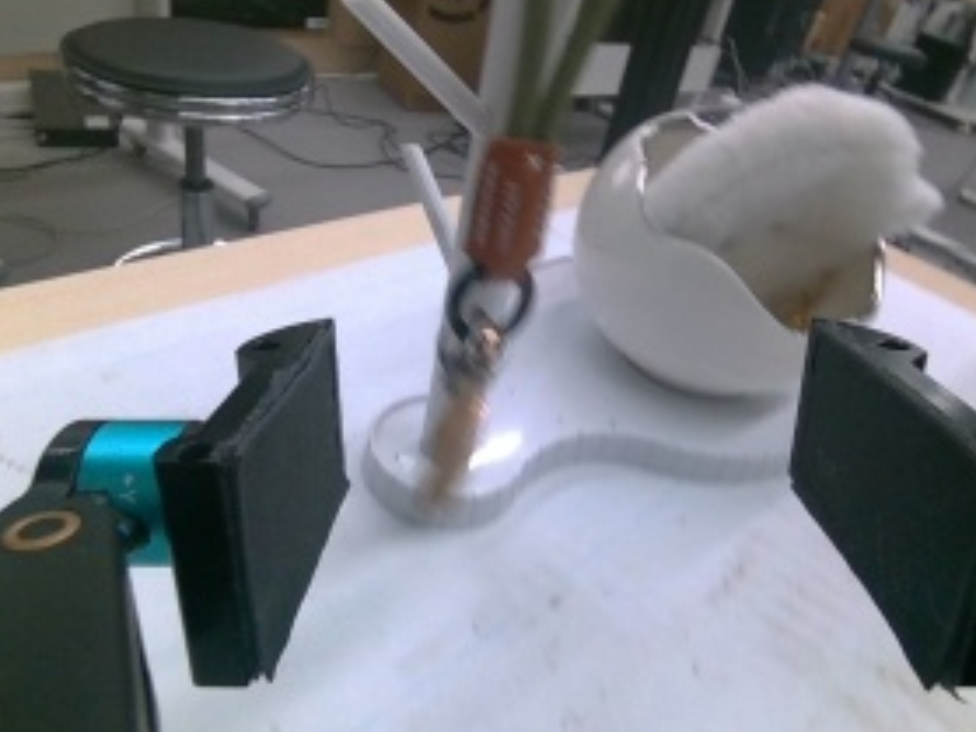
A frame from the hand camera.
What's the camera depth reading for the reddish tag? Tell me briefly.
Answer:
From where the picture was taken, the reddish tag is about 7.9 inches away.
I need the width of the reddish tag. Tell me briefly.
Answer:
The physical width of the reddish tag comes out to 0.8 inches.
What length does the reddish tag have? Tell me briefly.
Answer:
End to end, the reddish tag spans about 1.5 inches.
